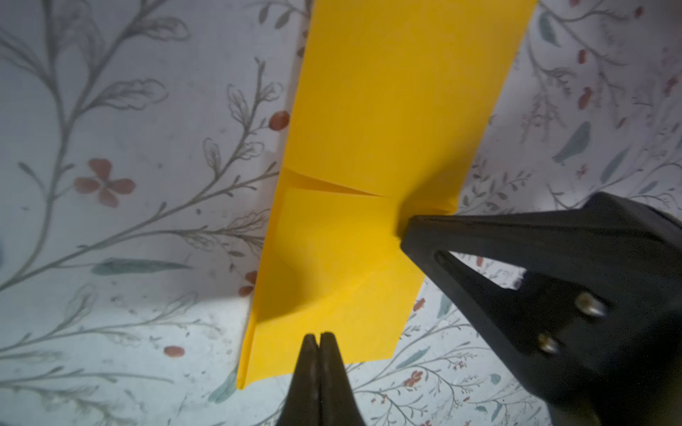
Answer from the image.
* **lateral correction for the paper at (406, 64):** right
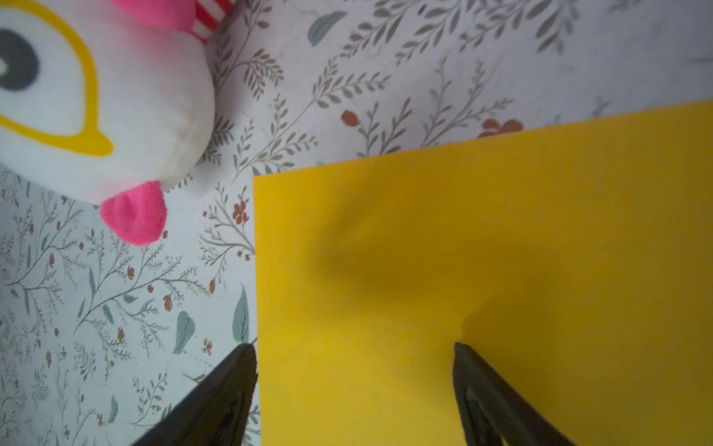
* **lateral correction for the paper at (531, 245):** right
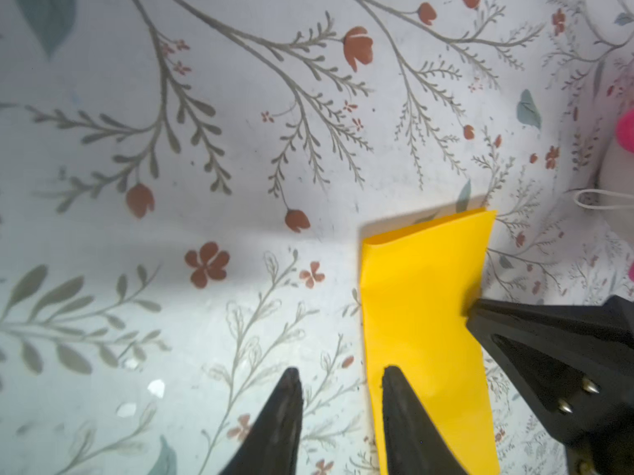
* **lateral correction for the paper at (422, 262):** right
